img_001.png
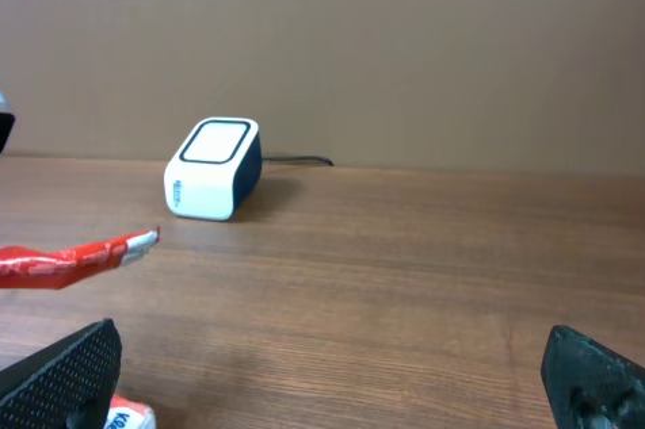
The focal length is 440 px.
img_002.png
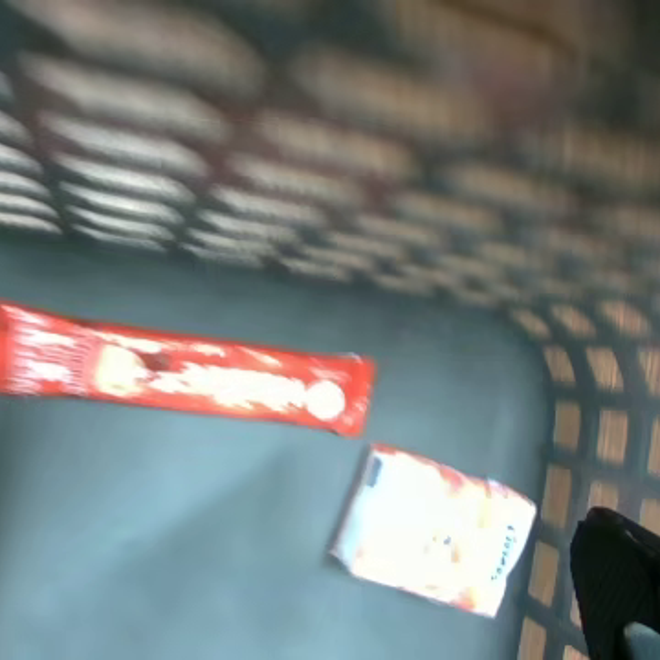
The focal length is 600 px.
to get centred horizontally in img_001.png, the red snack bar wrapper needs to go right.
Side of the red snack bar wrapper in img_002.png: left.
